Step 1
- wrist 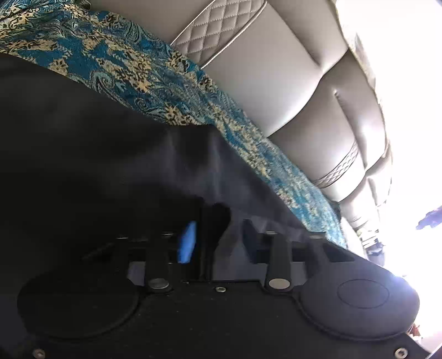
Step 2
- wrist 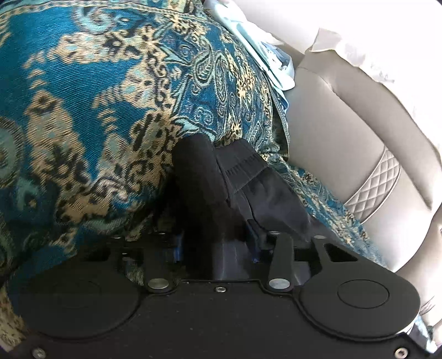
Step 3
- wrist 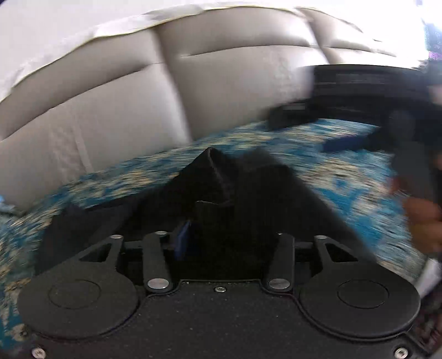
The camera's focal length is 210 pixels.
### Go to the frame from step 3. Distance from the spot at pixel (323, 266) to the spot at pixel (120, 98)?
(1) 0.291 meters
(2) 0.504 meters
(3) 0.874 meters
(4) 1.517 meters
2

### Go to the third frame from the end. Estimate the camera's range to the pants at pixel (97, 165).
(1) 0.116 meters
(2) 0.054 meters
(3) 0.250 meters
1

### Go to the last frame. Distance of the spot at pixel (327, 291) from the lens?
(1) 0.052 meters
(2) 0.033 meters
1

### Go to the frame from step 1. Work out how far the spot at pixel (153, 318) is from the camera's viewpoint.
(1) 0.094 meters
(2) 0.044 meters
2

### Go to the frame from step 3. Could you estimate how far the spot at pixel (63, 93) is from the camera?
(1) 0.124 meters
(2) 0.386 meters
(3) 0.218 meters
2

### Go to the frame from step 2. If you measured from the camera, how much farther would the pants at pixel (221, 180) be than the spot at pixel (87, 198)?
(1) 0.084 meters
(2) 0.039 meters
2

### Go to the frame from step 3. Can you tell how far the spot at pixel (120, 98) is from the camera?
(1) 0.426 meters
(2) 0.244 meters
1

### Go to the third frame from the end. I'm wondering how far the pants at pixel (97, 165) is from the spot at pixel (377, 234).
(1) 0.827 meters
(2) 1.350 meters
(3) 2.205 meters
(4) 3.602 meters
3

